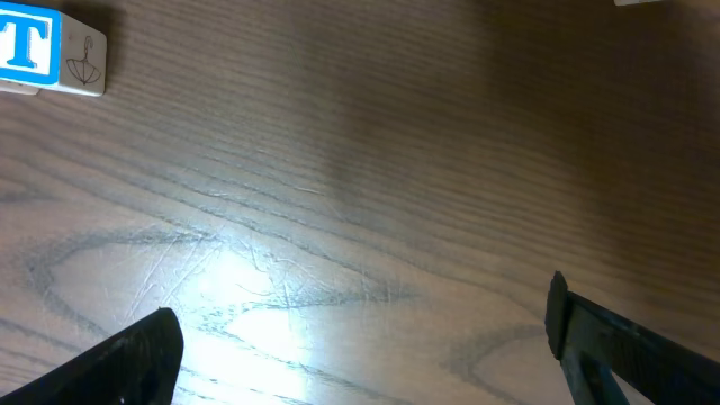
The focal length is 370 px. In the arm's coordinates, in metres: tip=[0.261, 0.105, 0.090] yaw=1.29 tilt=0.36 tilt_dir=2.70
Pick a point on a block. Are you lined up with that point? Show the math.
Block: pixel (53, 50)
Going straight down, the gripper lands at: (345, 251)
Error right in the image ≈ -0.120 m
Error up in the image ≈ 0.092 m
Image right, in the arm's axes = (cos(yaw), sin(yaw)) = (cos(1.29), sin(1.29)) = (0.277, 0.961)
Image up, in the arm's axes = (-sin(yaw), cos(yaw)) = (-0.961, 0.277)
Move = error right × image right + error up × image up = -0.120 × (0.277, 0.961) + 0.092 × (-0.961, 0.277) = (-0.122, -0.090) m
Goal = tip + move = (0.261, 0.105) + (-0.122, -0.090) = (0.139, 0.015) m
Distance to move = √((-0.122)² + (-0.090)²) = 0.152 m
Lined up (within 0.02 m)? 0.152 ≥ 0.02, so no
